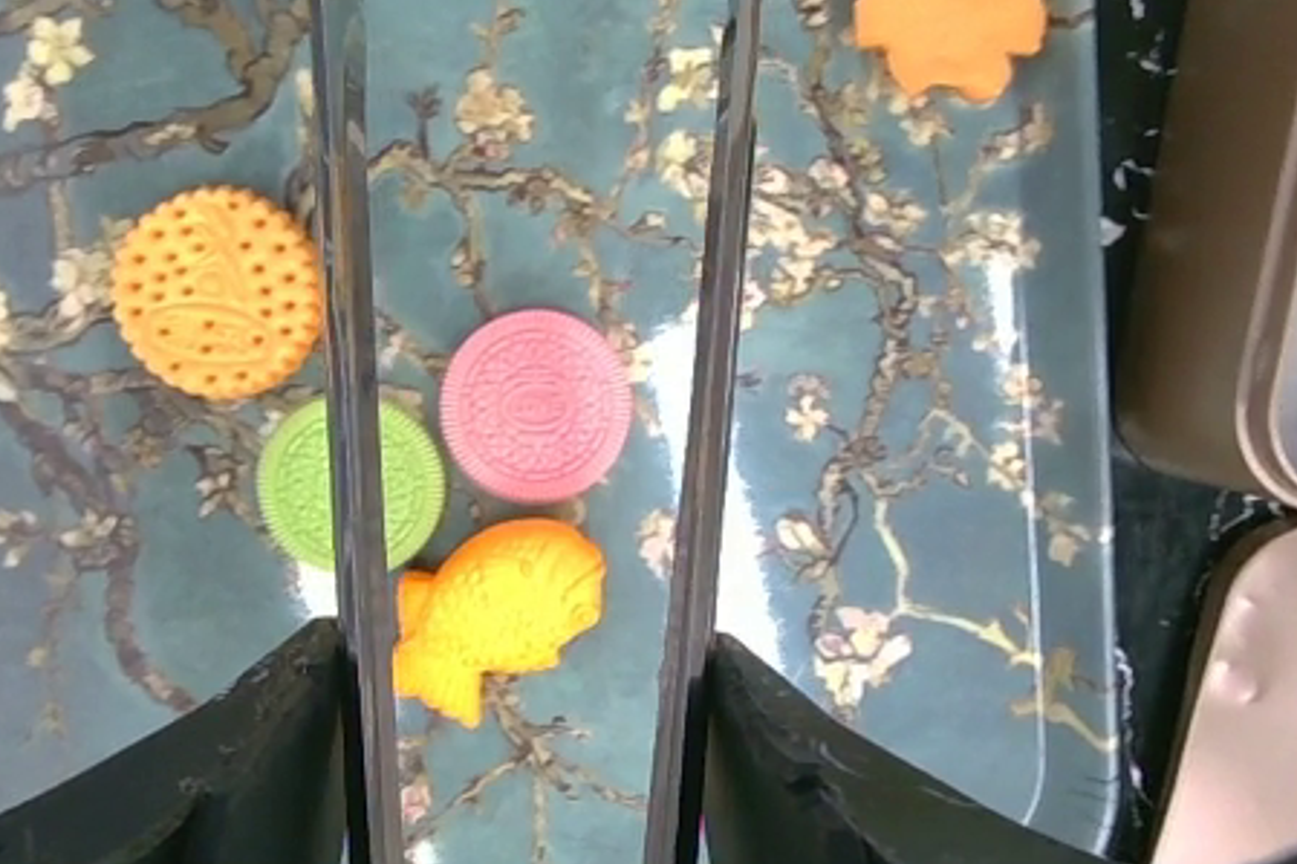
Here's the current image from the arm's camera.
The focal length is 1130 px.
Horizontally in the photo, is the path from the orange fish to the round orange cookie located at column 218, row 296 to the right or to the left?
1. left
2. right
1.
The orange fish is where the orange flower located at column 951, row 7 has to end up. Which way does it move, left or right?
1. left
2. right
1.
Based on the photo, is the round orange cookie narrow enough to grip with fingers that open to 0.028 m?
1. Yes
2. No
2.
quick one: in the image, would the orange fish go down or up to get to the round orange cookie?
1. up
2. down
1.
